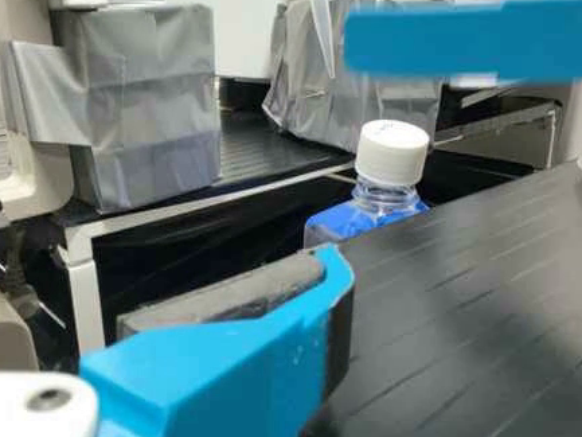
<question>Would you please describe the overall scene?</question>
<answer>Blue gripper parts with dark padding reach into a view of dark, grooved surfaces. A clear bottle with a white cap and something blue on or in it stands near the middle. Behind it are two objects wrapped in silvery-grey material, with white and beige equipment around them.</answer>
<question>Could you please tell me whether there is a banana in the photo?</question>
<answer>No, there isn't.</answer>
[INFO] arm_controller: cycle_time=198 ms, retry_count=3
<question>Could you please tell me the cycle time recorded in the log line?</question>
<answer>The recorded cycle time is 198 ms.</answer>
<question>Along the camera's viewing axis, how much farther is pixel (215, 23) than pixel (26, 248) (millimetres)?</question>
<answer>260</answer>
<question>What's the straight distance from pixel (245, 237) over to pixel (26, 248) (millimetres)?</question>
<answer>163</answer>
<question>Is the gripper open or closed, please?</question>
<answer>It's open.</answer>
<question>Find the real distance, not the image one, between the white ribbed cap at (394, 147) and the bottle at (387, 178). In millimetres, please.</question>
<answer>20</answer>
